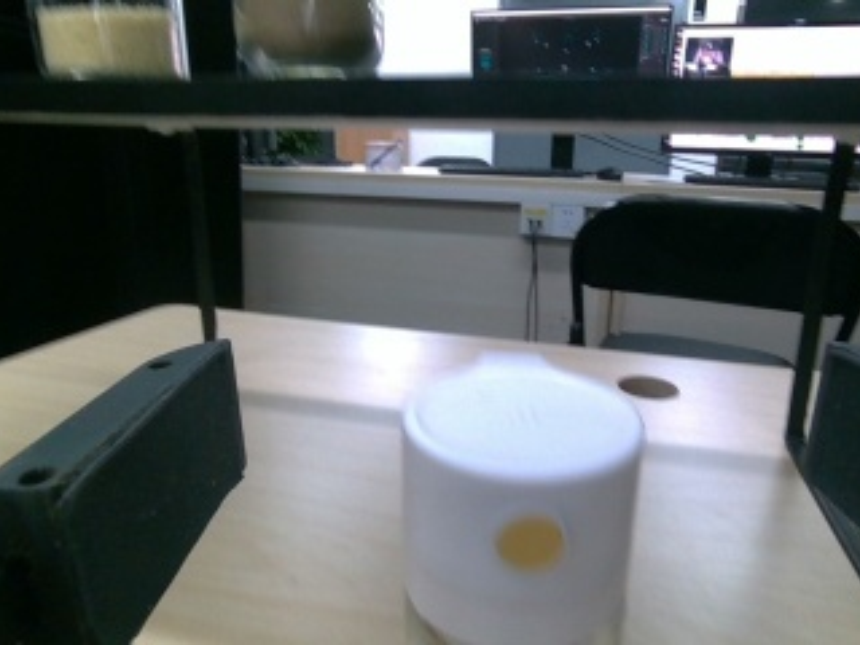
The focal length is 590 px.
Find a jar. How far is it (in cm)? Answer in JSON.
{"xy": [305, 38], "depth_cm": 22.1}
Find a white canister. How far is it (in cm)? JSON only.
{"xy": [522, 434], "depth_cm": 13.4}
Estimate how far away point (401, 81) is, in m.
0.206
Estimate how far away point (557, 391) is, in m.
0.157
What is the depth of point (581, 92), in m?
0.193
